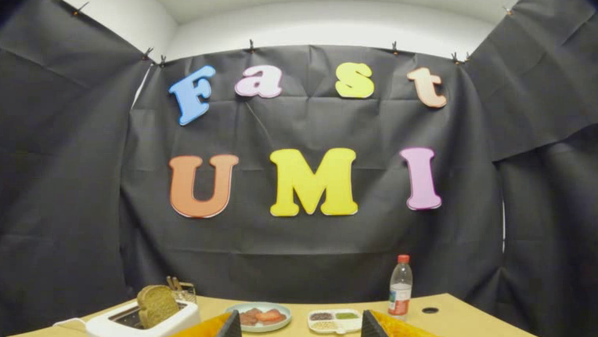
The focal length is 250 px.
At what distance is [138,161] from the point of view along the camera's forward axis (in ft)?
3.139

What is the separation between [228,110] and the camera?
1094 mm

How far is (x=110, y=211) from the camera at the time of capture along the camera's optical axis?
81.5 centimetres

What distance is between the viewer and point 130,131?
975 millimetres

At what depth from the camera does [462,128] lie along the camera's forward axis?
0.989 metres

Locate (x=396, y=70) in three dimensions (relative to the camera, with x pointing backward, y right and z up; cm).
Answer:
(-112.0, 47.7, 58.5)

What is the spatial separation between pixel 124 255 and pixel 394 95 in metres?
1.462

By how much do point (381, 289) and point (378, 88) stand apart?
1018mm

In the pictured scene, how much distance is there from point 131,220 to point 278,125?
0.800 metres

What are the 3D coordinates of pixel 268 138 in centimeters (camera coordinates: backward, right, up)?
(-105.0, -12.9, 14.7)

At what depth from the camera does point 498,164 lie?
88.7 centimetres

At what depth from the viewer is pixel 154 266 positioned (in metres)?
0.872

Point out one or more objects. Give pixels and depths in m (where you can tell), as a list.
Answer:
- white toaster [141, 325]
- wooden table [491, 330]: 0.337 m
- pale round plate [261, 317]: 0.585 m
- clear bottle [400, 287]
- small white divided tray [335, 321]: 0.556 m

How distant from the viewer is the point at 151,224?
89.8 cm

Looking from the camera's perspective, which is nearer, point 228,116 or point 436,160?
point 436,160

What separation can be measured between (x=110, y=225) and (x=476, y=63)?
1.942m

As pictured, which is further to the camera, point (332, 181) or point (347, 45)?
point (347, 45)
